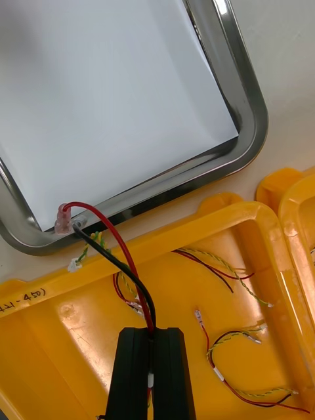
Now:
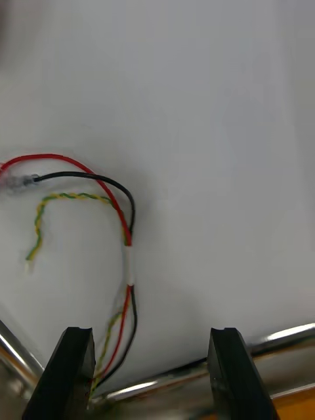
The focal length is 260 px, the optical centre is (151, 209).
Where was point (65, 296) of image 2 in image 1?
[34, 132]
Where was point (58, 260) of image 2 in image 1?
[29, 104]
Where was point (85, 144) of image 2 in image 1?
[37, 28]
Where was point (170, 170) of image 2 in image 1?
[83, 40]
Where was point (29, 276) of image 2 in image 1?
[13, 117]
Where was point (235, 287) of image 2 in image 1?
[137, 121]
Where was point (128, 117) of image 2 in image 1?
[57, 10]
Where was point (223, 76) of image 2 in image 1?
out of view
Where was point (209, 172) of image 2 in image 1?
[104, 39]
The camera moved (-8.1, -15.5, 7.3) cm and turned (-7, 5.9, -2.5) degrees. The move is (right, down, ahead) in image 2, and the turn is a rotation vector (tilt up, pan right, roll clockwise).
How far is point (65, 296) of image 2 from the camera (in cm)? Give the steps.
Same point in image 1: (34, 132)
Lens distortion: small
Corrected for the turn = (34, 132) rotated by (7, -5.9, 2.5) degrees = (-2, 84)
Shift in y = 84 − 296 = -212 px
Pixels from centre = 84 − 209 = -125 px
Depth = (focal length × move down − pixels from centre × move ahead) ÷ shift = (260 × (-15.5) − (-125) × 7.3) ÷ (-212) = (-4030 − (-912.5)) ÷ (-212) = -3117.5 ÷ (-212) = 14.7 cm
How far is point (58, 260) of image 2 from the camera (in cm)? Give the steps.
Same point in image 1: (29, 104)
Lens distortion: small
Corrected for the turn = (29, 104) rotated by (7, -5.9, 2.5) degrees = (-9, 51)
Shift in y = 51 − 260 = -209 px
Pixels from centre = 51 − 209 = -158 px
Depth = (focal length × move down − pixels from centre × move ahead) ÷ shift = (260 × (-15.5) − (-158) × 7.3) ÷ (-209) = (-4030 − (-1153.4)) ÷ (-209) = -2876.6 ÷ (-209) = 13.8 cm
